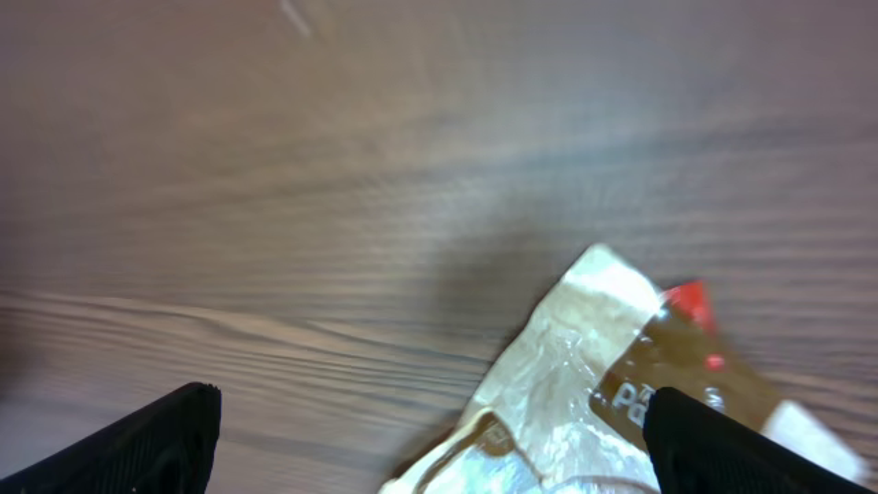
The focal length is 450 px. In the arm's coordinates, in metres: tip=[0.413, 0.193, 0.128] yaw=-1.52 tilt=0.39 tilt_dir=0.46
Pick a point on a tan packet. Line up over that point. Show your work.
Tan packet: at (546, 438)
Going straight down, the gripper lands at: (479, 294)
Error right in the picture ≈ 0.034 m
Error up in the picture ≈ -0.063 m
Picture right, in the arm's axes = (cos(yaw), sin(yaw)) = (cos(-1.52), sin(-1.52)) = (0.051, -0.999)
Picture up, in the arm's axes = (-sin(yaw), cos(yaw)) = (0.999, 0.051)
Move = error right · picture right + error up · picture up = 0.034 · (0.051, -0.999) + (-0.063) · (0.999, 0.051) = (-0.061, -0.037) m
New position = tip + move = (0.413, 0.193) + (-0.061, -0.037) = (0.352, 0.156) m
Length of the move = √((-0.061)² + (-0.037)²) = 0.071 m
Lined up before moving (within 0.02 m)? 0.071 ≥ 0.02, so no
